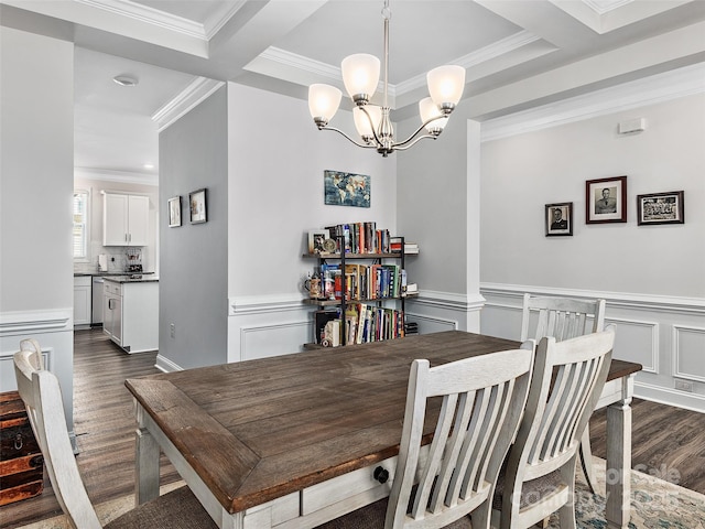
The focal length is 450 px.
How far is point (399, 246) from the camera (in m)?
4.047
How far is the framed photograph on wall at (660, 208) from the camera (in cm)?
363.3
